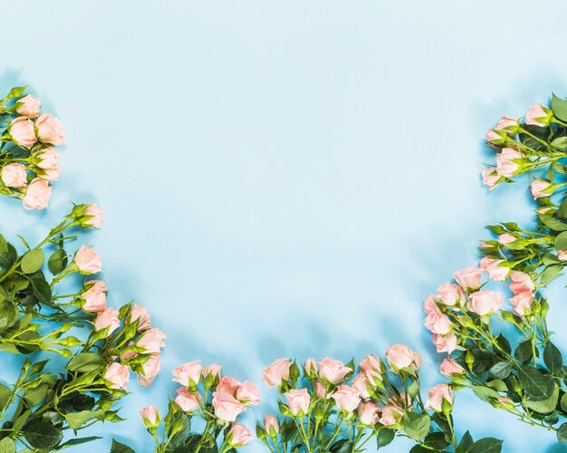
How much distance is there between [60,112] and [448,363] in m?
0.83

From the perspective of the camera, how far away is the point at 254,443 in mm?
1060

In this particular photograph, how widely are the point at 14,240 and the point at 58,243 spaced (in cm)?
9

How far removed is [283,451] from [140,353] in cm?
31

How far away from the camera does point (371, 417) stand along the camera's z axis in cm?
99

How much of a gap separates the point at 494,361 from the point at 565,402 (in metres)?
0.12

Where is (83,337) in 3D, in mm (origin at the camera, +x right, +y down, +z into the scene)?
(-363, 202, 1071)

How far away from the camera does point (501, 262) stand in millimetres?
1006

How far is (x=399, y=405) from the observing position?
1.00 metres

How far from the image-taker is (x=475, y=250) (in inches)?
42.5

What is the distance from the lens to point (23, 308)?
103 cm

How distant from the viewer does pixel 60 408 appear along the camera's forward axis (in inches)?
39.2

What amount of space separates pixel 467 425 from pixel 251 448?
1.30 feet

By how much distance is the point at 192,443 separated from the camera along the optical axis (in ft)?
3.35

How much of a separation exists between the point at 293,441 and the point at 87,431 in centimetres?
38

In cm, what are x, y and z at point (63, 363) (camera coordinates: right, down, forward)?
(-40, 25, 107)

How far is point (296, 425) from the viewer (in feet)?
3.31

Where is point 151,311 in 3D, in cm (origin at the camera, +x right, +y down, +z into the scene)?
(-24, 15, 108)
